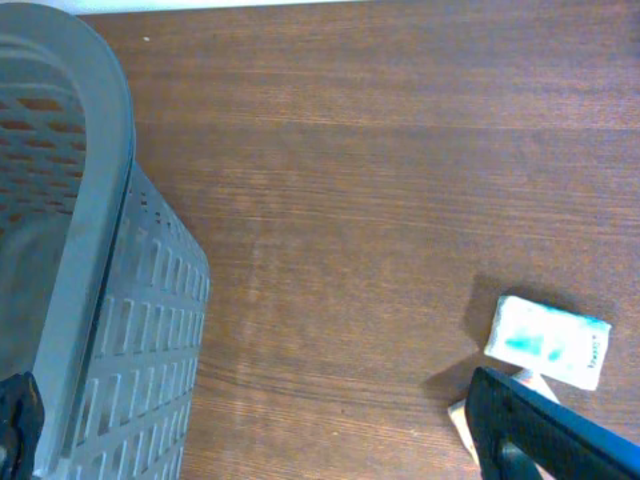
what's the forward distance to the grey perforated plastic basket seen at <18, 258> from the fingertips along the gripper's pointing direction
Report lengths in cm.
About 32.8 cm.
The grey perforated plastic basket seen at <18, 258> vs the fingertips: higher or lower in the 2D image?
Higher.
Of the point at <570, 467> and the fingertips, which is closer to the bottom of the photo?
The point at <570, 467>.
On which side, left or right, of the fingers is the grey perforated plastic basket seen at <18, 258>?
Left.
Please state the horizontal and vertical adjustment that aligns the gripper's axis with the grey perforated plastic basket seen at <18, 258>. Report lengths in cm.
25.3 cm to the left; 14.3 cm down.
